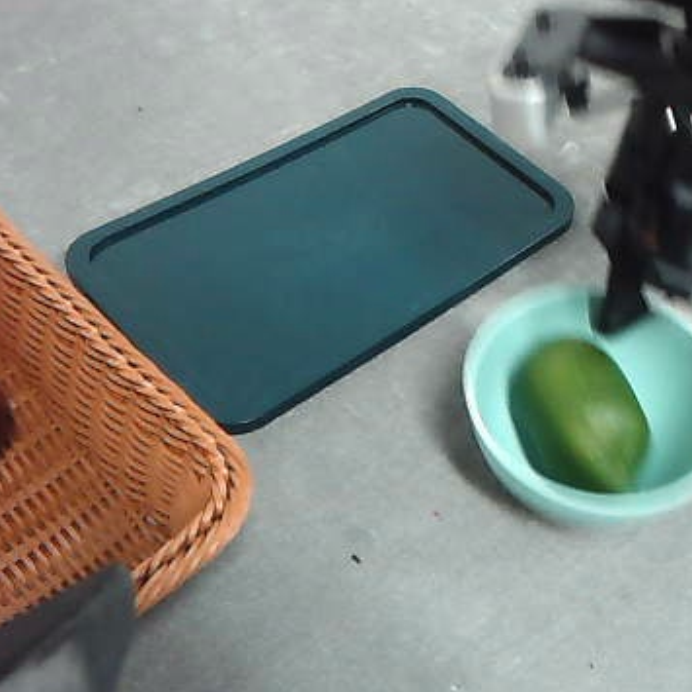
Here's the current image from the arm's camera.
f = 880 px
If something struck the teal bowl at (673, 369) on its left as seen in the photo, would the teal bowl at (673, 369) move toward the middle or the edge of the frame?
the edge
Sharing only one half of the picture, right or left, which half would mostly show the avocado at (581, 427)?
right
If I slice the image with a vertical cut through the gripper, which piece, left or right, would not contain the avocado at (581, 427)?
left
